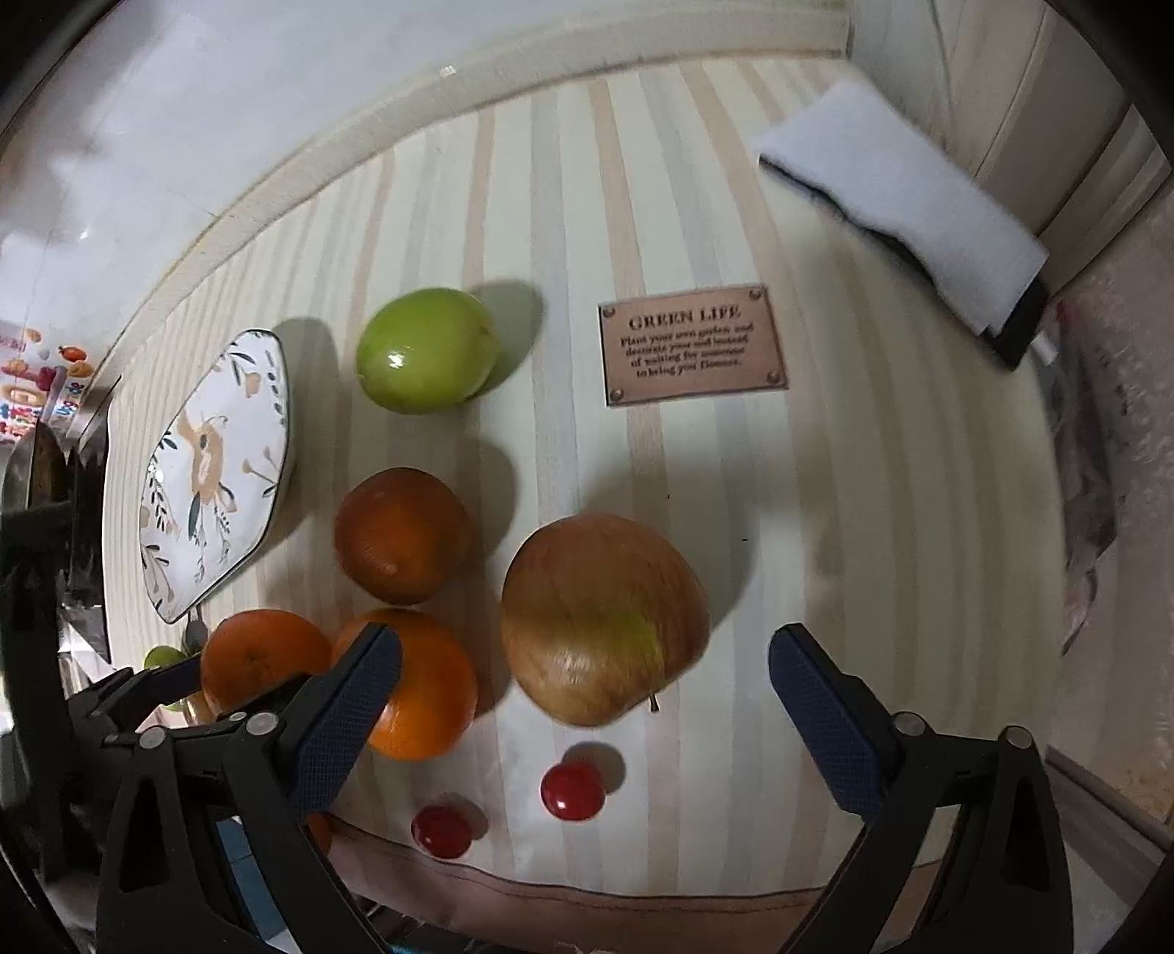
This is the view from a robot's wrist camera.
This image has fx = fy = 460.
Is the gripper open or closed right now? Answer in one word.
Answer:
Open
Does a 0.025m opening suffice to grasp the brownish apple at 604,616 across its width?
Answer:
nope
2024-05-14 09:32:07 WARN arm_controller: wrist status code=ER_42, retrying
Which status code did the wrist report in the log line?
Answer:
ER_42
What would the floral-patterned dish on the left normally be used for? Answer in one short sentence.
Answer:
It is normally used for holding or serving food.
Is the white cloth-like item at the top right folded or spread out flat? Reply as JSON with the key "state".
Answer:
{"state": "folded"}
